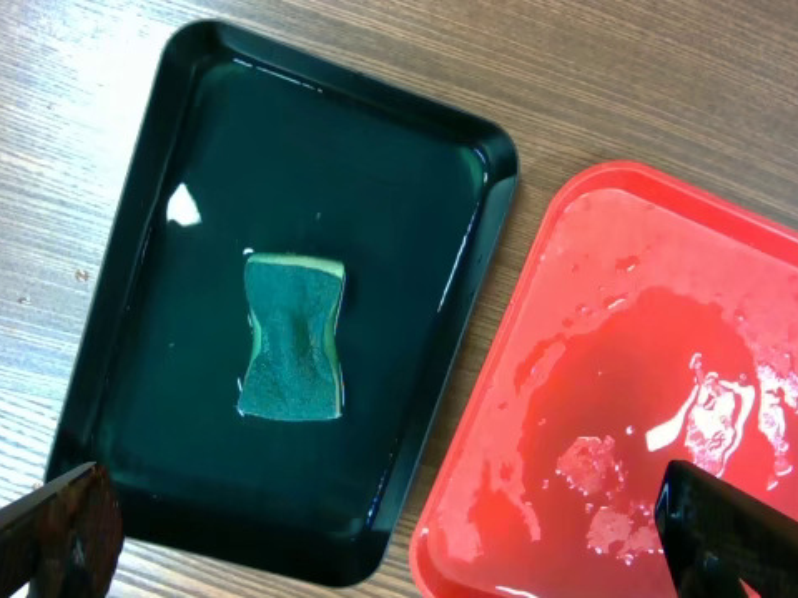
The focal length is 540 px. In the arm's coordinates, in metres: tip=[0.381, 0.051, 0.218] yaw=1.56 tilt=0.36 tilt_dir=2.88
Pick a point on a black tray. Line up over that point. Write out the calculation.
Black tray: pixel (320, 165)
Where the gripper would land: (353, 315)
Gap right in the picture: about -0.019 m
Gap up in the picture: about 0.086 m
Picture right, in the arm's axes = (cos(yaw), sin(yaw)) = (cos(1.56), sin(1.56)) = (0.011, 1.000)
Picture up, in the arm's axes = (-sin(yaw), cos(yaw)) = (-1.000, 0.011)
Move = gap right * picture right + gap up * picture up = -0.019 * (0.011, 1.000) + 0.086 * (-1.000, 0.011) = (-0.086, -0.018) m
New position = tip + move = (0.381, 0.051) + (-0.086, -0.018) = (0.295, 0.033) m
Distance to move = sqrt((-0.086)^2 + (-0.018)^2) = 0.088 m
Lined up already (within 0.02 m)? 0.088 >= 0.02, so no
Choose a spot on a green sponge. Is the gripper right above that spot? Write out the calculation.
Green sponge: pixel (295, 283)
Where the gripper would land: (353, 315)
Gap right in the picture: about -0.031 m
Gap up in the picture: about 0.022 m
Picture right, in the arm's axes = (cos(yaw), sin(yaw)) = (cos(1.56), sin(1.56)) = (0.011, 1.000)
Picture up, in the arm's axes = (-sin(yaw), cos(yaw)) = (-1.000, 0.011)
Move = gap right * picture right + gap up * picture up = -0.031 * (0.011, 1.000) + 0.022 * (-1.000, 0.011) = (-0.022, -0.031) m
New position = tip + move = (0.381, 0.051) + (-0.022, -0.031) = (0.359, 0.020) m
Distance to move = sqrt((-0.022)^2 + (-0.031)^2) = 0.038 m
Lined up (within 0.02 m)? 0.038 >= 0.02, so no
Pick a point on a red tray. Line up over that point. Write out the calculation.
Red tray: pixel (709, 346)
Where the gripper would land: (353, 315)
Gap right in the picture: about 0.228 m
Gap up in the picture: about -0.021 m
Picture right, in the arm's axes = (cos(yaw), sin(yaw)) = (cos(1.56), sin(1.56)) = (0.011, 1.000)
Picture up, in the arm's axes = (-sin(yaw), cos(yaw)) = (-1.000, 0.011)
Move = gap right * picture right + gap up * picture up = 0.228 * (0.011, 1.000) + (-0.021) * (-1.000, 0.011) = (0.024, 0.228) m
New position = tip + move = (0.381, 0.051) + (0.024, 0.228) = (0.405, 0.279) m
Distance to move = sqrt(0.024^2 + 0.228^2) = 0.229 m
Lined up already (within 0.02 m)? 0.229 >= 0.02, so no
